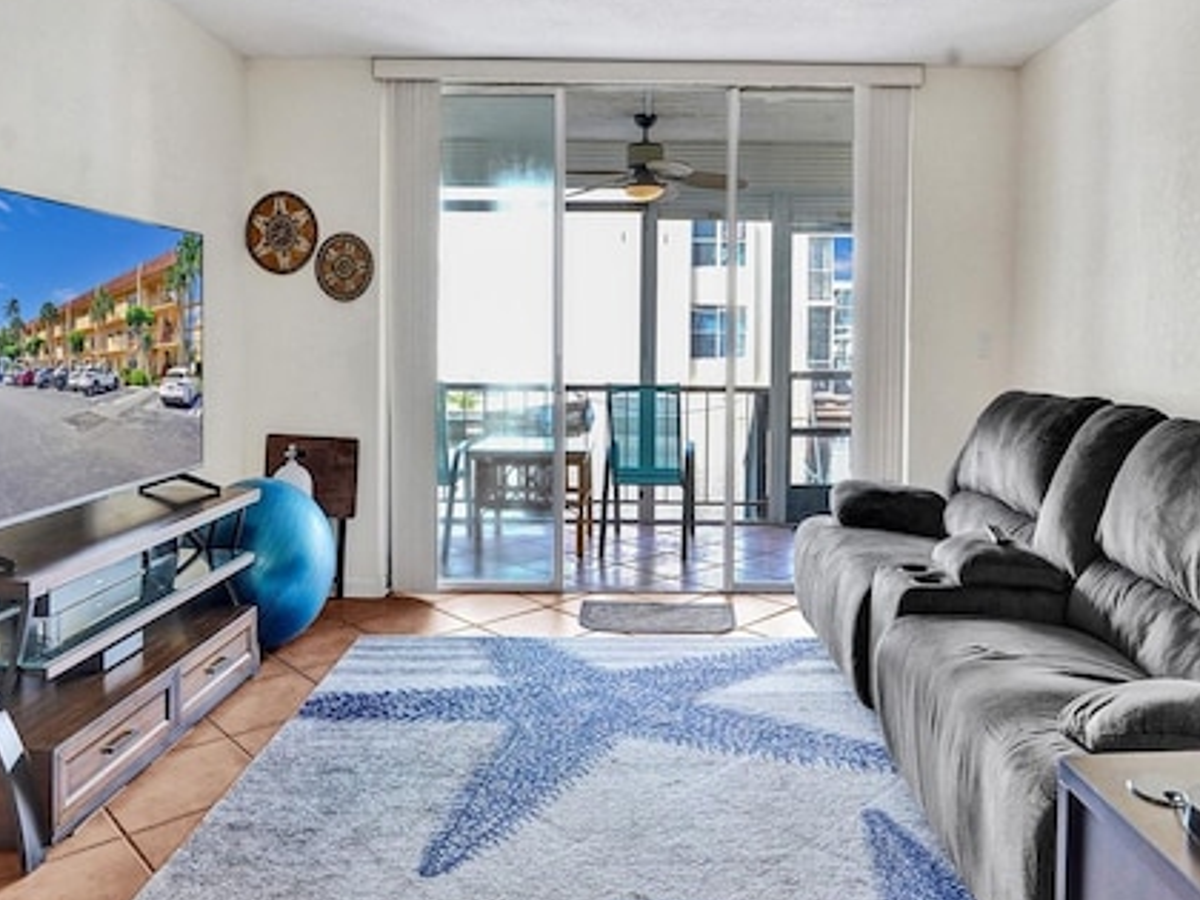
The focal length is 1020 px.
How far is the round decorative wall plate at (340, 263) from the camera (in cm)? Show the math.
Opposite edges: (344, 231), (344, 303)
Physical size: about 32.9 cm
Size in pixels = 303 - 231 = 72 px
Distance from the camera = focal length * physical size / size in pixels = 1020 * 32.9 / 72 = 466.1 cm
